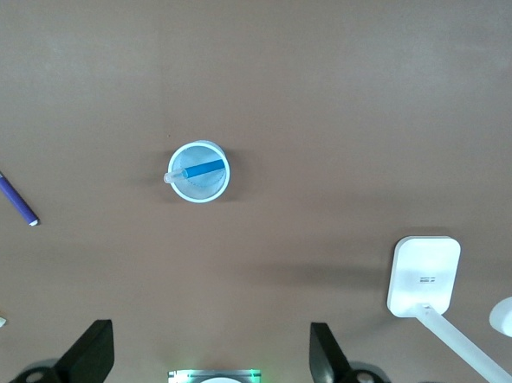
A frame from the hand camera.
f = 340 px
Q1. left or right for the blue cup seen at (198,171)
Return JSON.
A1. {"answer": "left"}

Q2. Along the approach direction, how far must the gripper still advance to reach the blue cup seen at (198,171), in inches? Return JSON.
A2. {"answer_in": 14.7}

